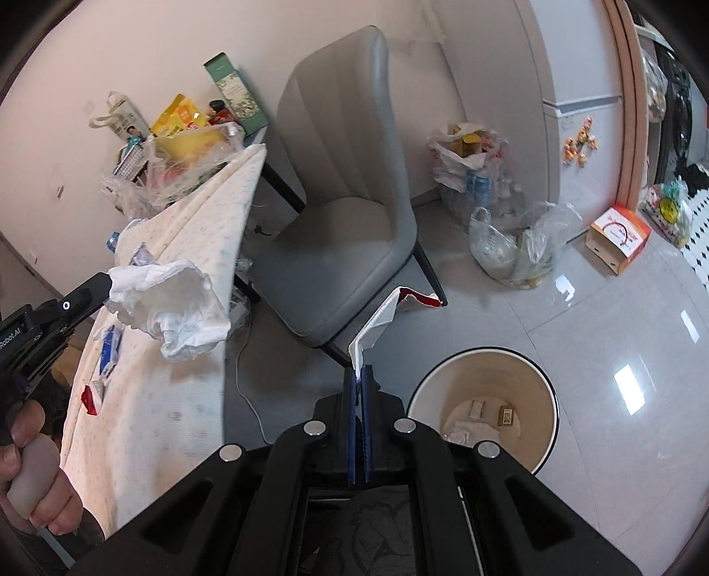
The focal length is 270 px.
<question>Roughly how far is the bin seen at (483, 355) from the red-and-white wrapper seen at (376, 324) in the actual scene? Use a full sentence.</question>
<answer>distance from the bin seen at (483, 355) to the red-and-white wrapper seen at (376, 324) is roughly 338mm</answer>
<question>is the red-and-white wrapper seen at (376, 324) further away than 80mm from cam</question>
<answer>Yes.</answer>
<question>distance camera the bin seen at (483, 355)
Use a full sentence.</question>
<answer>The photo places the bin seen at (483, 355) at a depth of 403mm.</answer>
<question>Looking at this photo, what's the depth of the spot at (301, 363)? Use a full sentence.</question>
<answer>The distance between the lens and the spot at (301, 363) is 1078mm.</answer>
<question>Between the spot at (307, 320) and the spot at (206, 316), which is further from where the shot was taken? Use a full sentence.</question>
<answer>Comparing how far the spot at (206, 316) and the spot at (307, 320) are from the camera, the farther is the spot at (307, 320).</answer>
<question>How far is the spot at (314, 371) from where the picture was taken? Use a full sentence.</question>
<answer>In this image, the depth of the spot at (314, 371) is roughly 1031mm.</answer>
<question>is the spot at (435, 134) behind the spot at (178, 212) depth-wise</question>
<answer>Yes.</answer>
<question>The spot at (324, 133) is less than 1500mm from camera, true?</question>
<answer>Yes.</answer>
